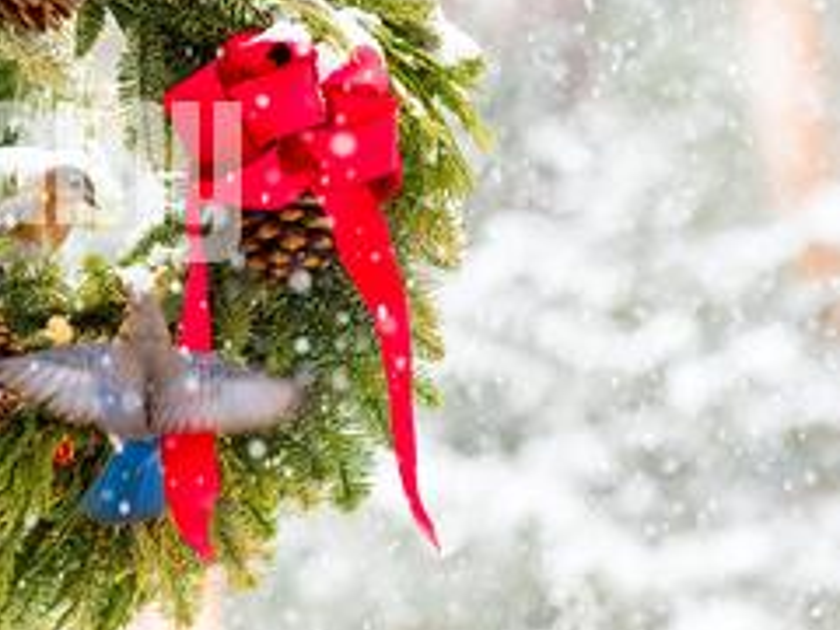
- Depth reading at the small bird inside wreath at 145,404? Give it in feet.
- Depth: 7.1 ft.
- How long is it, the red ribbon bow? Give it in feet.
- About 1.2 ft, I think.
